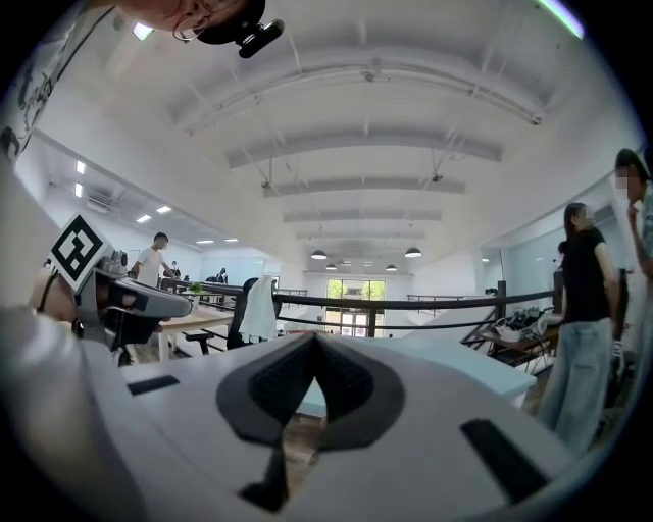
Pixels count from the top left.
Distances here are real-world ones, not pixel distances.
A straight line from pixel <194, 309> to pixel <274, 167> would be 3291 mm long.
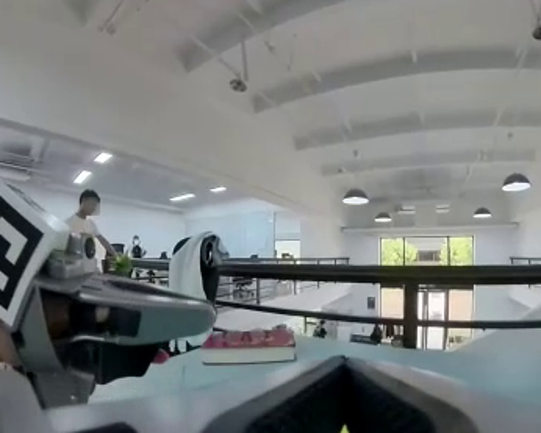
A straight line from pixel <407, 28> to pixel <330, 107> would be 1964 mm long.
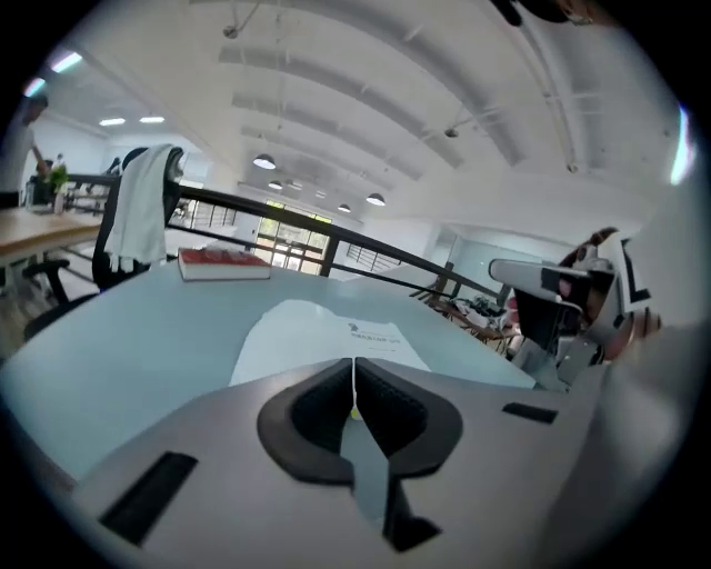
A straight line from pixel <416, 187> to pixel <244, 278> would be 6016 mm long.
